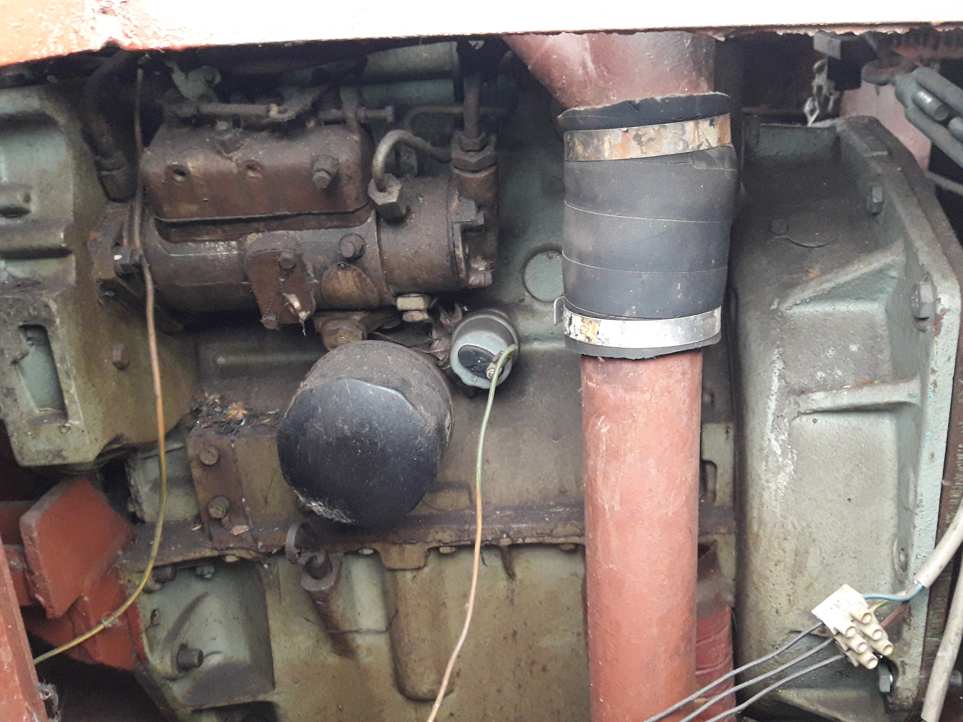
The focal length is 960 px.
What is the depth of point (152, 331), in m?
0.58
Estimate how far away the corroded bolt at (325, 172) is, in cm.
54.0
